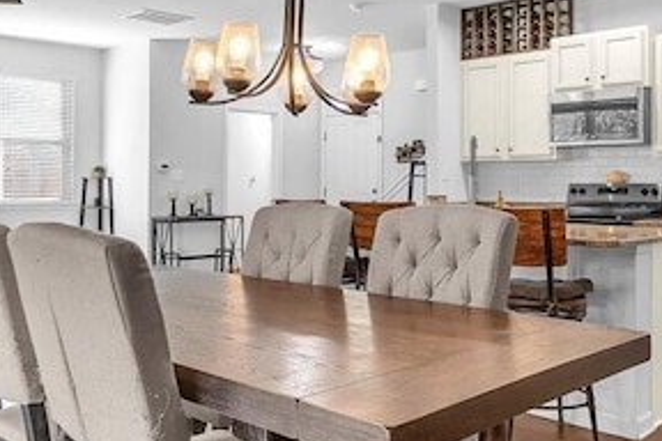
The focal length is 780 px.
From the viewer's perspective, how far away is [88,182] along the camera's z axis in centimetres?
823

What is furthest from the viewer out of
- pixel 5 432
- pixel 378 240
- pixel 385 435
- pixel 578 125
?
pixel 578 125

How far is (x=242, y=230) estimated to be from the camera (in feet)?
28.3

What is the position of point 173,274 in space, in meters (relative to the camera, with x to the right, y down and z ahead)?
(-0.62, 0.21, 3.01)

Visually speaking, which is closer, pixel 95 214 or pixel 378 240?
pixel 378 240

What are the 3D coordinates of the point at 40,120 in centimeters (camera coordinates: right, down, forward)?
(-300, -103, 783)

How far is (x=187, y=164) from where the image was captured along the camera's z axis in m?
8.08

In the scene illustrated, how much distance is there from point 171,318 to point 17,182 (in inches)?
246

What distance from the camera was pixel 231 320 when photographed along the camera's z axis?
2.04m

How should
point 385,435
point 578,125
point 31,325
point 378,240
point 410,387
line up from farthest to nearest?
point 578,125 → point 378,240 → point 31,325 → point 410,387 → point 385,435

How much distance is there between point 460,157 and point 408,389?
539cm

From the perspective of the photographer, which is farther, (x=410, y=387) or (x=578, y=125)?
(x=578, y=125)

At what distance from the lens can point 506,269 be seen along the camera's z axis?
2.27 metres

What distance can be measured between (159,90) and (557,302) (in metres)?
5.42

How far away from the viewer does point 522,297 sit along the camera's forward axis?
341cm

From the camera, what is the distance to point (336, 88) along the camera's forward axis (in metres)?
9.34

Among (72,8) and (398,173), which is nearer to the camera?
(72,8)

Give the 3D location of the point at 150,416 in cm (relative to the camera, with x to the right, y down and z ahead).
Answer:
(-33, 36, 141)

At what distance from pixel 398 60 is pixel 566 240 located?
5.53 metres

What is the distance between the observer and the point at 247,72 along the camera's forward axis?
9.06 ft

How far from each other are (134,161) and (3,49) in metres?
1.68

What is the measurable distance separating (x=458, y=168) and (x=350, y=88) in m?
4.06

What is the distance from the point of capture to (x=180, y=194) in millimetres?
8012
